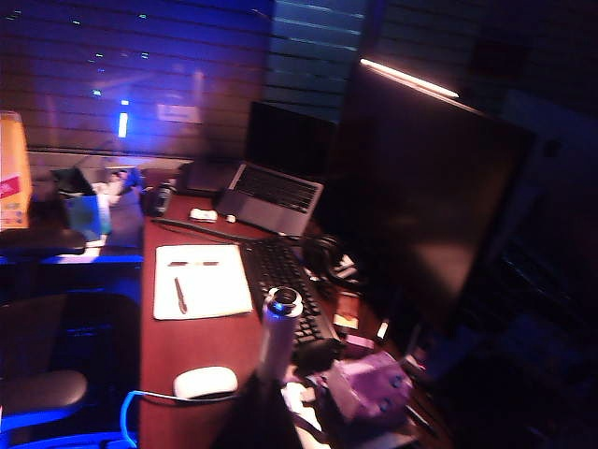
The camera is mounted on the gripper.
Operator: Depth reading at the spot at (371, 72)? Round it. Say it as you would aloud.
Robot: one hundred five centimetres
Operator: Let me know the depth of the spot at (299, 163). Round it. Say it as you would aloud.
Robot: one hundred forty-four centimetres
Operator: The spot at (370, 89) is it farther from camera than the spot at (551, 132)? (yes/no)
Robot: no
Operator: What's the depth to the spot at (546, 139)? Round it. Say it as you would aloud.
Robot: one hundred thirty-one centimetres
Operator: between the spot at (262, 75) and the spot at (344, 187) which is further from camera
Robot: the spot at (262, 75)
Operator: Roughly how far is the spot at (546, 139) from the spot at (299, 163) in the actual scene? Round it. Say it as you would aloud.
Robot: seventy-seven centimetres
